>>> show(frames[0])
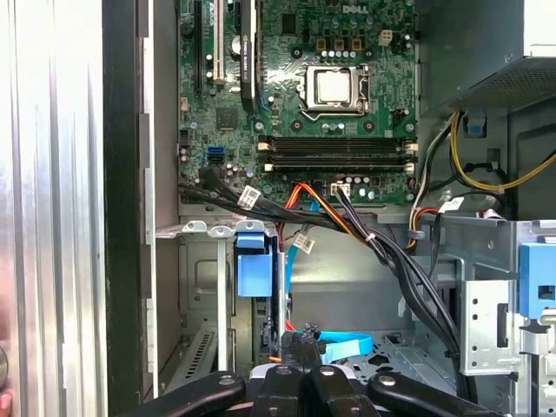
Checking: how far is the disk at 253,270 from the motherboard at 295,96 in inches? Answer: about 8.3 inches
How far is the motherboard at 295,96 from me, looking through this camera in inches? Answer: about 13.9 inches
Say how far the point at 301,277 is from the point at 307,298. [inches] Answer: about 0.9 inches
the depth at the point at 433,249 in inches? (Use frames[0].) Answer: about 11.6 inches
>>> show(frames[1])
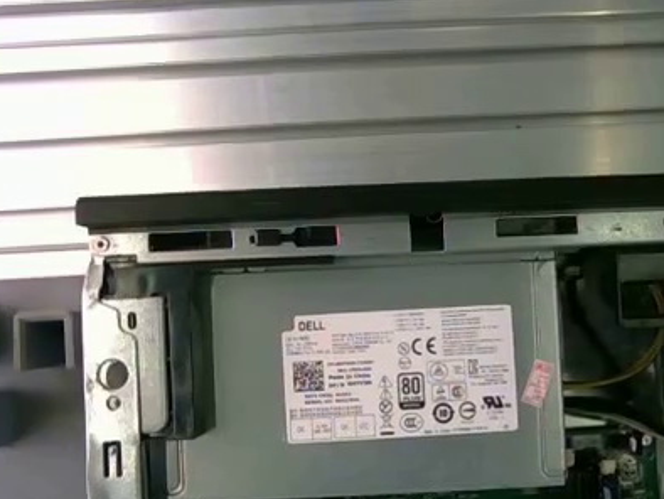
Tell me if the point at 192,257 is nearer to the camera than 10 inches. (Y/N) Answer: Y
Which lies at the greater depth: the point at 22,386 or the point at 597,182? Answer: the point at 22,386
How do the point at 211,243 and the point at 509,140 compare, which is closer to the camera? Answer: the point at 211,243
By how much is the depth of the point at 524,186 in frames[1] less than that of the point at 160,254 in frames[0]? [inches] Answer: 3.3 inches
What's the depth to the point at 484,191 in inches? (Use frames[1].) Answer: about 8.3 inches
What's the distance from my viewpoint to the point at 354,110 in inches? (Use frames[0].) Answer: about 13.9 inches
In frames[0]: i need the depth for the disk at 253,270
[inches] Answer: about 8.4 inches
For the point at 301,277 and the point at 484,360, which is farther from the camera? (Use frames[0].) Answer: the point at 301,277
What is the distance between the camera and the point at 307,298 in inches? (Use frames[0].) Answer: about 14.8 inches
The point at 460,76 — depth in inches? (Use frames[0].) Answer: about 11.5 inches
